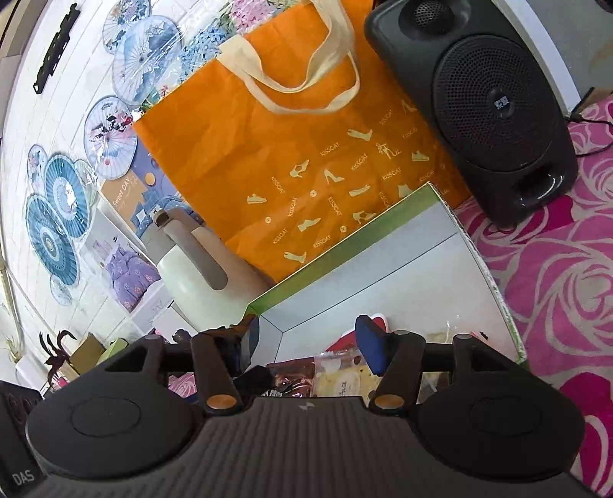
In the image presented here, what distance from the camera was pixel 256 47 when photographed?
25.5 centimetres

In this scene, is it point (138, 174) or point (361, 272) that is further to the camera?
point (138, 174)

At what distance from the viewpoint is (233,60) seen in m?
0.24

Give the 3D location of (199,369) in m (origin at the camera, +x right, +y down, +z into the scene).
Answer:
(-0.030, 0.033, 0.070)

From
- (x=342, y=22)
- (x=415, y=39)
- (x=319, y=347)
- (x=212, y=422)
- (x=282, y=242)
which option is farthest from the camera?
(x=282, y=242)

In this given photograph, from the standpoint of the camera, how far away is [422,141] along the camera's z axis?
0.29 metres

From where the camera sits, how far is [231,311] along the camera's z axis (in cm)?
38.1

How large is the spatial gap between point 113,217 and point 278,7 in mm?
488

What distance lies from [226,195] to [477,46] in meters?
0.30

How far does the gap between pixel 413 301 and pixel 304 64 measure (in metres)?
0.27

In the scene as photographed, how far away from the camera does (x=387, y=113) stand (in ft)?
0.93

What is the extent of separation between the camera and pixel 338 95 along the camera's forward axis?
255 mm

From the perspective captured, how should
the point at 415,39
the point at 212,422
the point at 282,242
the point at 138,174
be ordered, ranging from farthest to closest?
the point at 138,174
the point at 282,242
the point at 415,39
the point at 212,422

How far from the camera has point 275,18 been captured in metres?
0.25

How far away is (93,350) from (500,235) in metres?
1.10

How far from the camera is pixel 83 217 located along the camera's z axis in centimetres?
50.6

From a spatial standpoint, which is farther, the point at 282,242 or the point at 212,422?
the point at 282,242

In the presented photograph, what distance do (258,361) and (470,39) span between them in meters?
0.40

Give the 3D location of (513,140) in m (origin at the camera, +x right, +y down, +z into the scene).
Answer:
(0.167, -0.089, 0.176)

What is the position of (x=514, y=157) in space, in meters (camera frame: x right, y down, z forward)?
(0.171, -0.076, 0.182)

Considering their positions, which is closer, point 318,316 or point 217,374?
point 217,374

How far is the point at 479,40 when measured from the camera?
0.476 ft

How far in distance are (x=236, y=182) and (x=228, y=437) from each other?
30.8 cm
